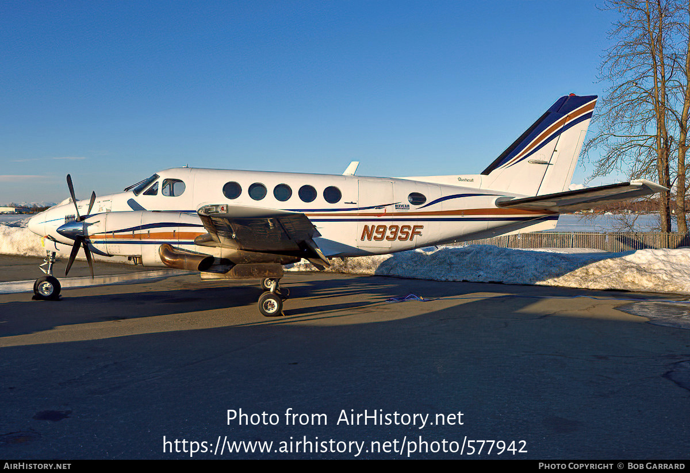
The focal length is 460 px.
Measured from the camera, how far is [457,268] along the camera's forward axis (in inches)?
664

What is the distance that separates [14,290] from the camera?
12828 mm

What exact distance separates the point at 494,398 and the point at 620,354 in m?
2.93

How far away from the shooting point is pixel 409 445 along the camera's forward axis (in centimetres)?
369

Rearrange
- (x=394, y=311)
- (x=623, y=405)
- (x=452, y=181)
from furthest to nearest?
(x=452, y=181) → (x=394, y=311) → (x=623, y=405)

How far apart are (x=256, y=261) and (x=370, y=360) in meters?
4.94

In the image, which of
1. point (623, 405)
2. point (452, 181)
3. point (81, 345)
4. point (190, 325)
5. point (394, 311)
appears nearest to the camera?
point (623, 405)

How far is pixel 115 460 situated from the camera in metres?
3.36

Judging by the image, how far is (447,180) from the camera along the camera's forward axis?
41.1 ft

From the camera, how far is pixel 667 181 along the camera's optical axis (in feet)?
69.9

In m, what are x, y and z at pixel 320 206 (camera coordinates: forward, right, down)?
(11.38, -0.60, -0.73)

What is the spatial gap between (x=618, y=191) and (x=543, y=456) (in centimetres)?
832

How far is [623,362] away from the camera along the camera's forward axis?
19.8ft

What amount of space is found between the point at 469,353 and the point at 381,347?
126 centimetres

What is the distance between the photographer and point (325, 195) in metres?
11.4

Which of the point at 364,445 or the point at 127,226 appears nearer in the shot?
the point at 364,445

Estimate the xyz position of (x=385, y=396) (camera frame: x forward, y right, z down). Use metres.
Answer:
(4.75, 0.42, 1.64)

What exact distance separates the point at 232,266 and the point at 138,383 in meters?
5.43

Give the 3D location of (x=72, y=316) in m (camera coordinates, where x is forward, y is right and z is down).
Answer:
(9.20, -5.42, 1.59)

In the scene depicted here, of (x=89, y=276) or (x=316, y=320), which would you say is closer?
(x=316, y=320)

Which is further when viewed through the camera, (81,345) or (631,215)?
(631,215)

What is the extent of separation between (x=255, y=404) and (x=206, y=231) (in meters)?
6.42

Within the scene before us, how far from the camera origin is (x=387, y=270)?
1808 centimetres
